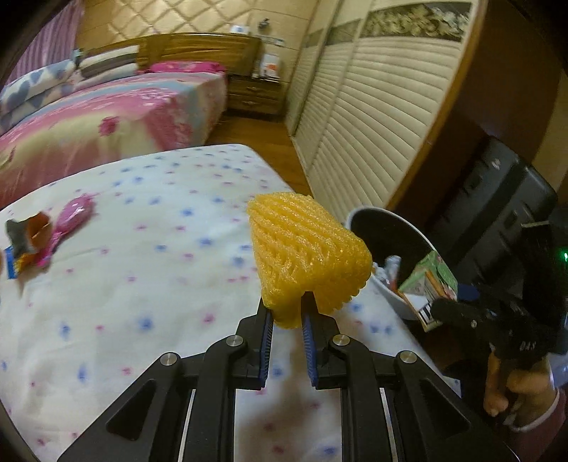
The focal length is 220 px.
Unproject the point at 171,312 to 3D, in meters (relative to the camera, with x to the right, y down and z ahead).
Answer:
(-0.086, 0.056, 0.147)

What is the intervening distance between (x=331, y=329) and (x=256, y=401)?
0.330ft

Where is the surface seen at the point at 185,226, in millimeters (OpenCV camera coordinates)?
(-100, -12, 207)

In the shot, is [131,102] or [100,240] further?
[131,102]

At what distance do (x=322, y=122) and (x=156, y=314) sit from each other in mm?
1157

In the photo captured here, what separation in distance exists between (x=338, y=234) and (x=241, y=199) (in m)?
0.155

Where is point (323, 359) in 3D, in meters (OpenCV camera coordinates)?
(0.013, 0.042, 0.068)

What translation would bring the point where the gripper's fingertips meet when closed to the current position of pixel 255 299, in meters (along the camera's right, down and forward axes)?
(-0.024, 0.015, 0.045)

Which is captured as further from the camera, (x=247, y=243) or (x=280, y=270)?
(x=247, y=243)

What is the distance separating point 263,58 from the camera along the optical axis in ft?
4.501

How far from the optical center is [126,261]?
161 mm

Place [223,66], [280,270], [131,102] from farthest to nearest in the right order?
[223,66] → [131,102] → [280,270]

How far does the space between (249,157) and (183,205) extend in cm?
15.1

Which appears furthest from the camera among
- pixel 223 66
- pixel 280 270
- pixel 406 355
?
pixel 223 66

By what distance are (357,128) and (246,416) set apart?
2.824 feet

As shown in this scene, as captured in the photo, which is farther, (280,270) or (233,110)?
(233,110)

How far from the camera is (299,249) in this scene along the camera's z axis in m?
0.122

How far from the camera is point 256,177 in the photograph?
0.296 meters

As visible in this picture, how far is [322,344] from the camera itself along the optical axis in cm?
7.3

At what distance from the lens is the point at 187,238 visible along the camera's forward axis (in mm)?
198

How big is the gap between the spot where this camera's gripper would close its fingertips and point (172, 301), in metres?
0.092

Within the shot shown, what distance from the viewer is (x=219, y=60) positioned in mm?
1314

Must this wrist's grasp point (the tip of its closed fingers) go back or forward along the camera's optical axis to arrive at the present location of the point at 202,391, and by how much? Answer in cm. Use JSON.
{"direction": "back", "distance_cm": 8.1}

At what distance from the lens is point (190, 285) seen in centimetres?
16.7

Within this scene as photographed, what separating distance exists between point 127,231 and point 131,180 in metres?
0.097

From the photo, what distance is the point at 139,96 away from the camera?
48.6cm

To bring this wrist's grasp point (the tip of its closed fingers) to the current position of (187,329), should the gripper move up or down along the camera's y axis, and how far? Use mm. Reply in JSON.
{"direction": "down", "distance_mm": 32}
